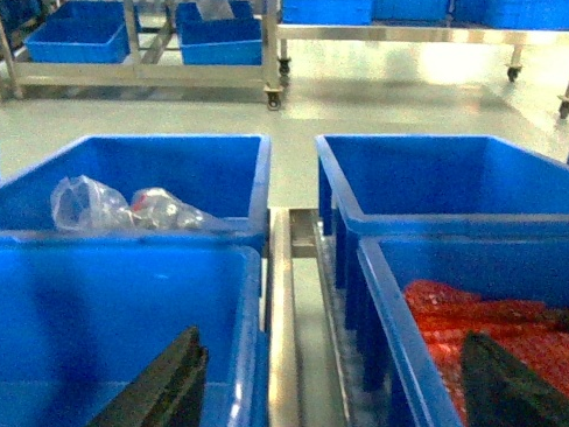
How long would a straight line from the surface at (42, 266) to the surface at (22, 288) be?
3.3 centimetres
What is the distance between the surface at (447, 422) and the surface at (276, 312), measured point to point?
40.7 centimetres
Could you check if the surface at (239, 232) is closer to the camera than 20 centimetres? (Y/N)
N
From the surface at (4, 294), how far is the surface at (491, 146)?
82.7 centimetres
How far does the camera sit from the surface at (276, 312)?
63.4 centimetres
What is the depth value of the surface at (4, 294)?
45.3 centimetres
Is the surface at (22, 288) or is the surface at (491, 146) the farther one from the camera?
the surface at (491, 146)
